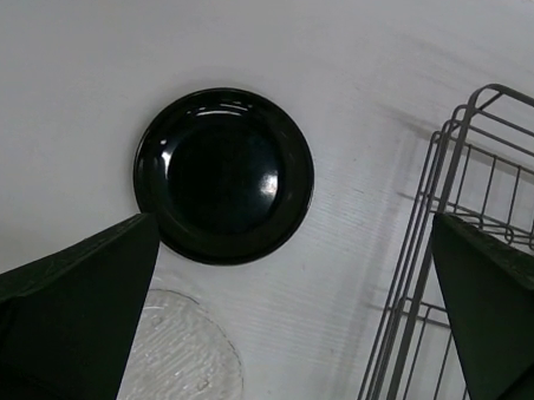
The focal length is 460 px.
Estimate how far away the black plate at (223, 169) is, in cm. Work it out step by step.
Actual size ≈ 14.8 cm
Edges: (172, 104), (275, 247)
Size in pixels = √((275 - 172)² + (247 - 104)²) = 176 px
Depth = focal length · actual size / size in pixels = 460 · 14.8 / 176 = 38.7 cm
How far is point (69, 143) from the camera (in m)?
0.373
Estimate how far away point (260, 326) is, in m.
0.401
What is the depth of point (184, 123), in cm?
38.6
